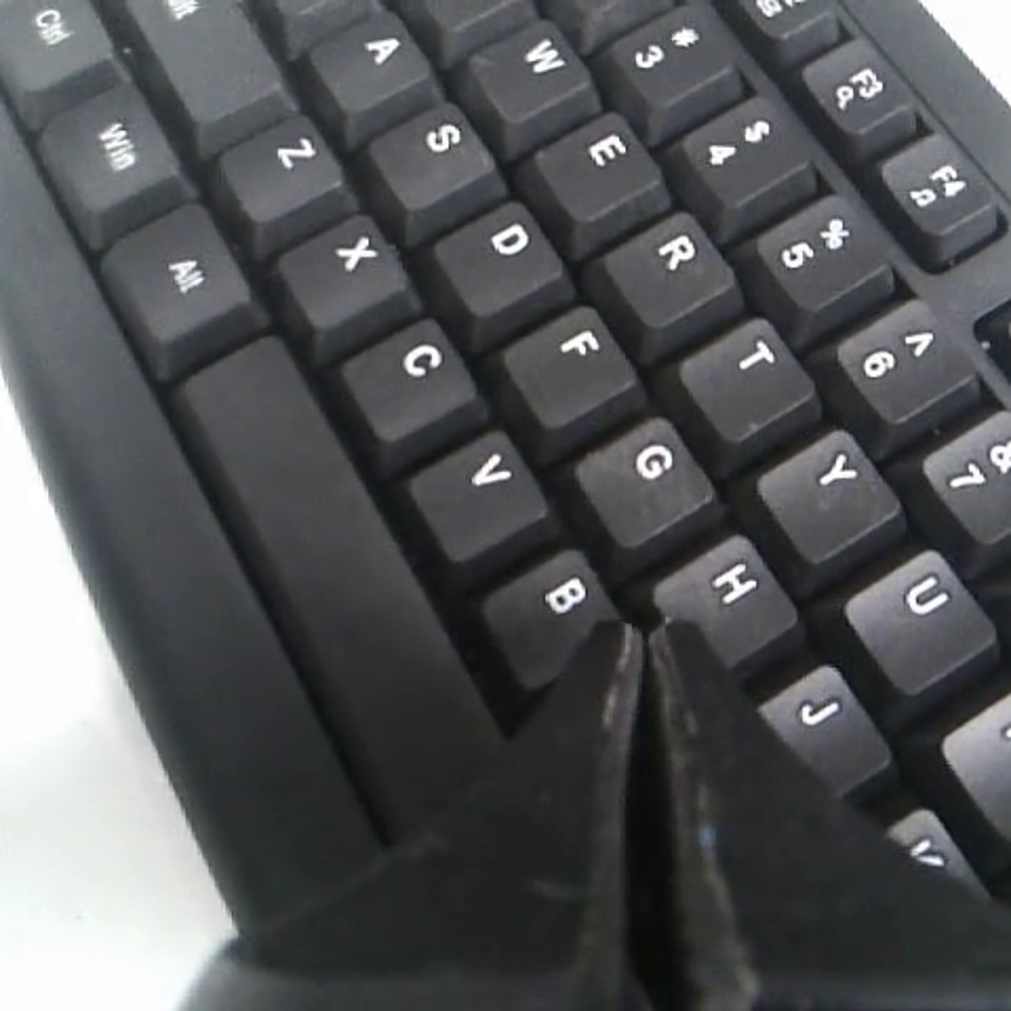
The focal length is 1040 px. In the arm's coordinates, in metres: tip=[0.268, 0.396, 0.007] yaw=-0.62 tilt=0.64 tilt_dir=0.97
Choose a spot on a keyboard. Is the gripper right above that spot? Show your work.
Keyboard: pixel (502, 327)
Going straight down, the gripper lands at: (643, 753)
Gap right in the picture ≈ -0.020 m
Gap up in the picture ≈ 0.055 m
Picture right, in the arm's axes = (cos(yaw), sin(yaw)) = (cos(-0.62), sin(-0.62)) = (0.814, -0.581)
Picture up, in the arm's axes = (-sin(yaw), cos(yaw)) = (0.581, 0.814)
Move = gap right × picture right + gap up × picture up = -0.020 × (0.814, -0.581) + 0.055 × (0.581, 0.814) = (0.016, 0.056) m
Target = tip + move = (0.268, 0.396) + (0.016, 0.056) = (0.284, 0.452) m
Distance to move = √(0.016² + 0.056²) = 0.058 m
Lined up (within 0.02 m)? 0.058 ≥ 0.02, so no
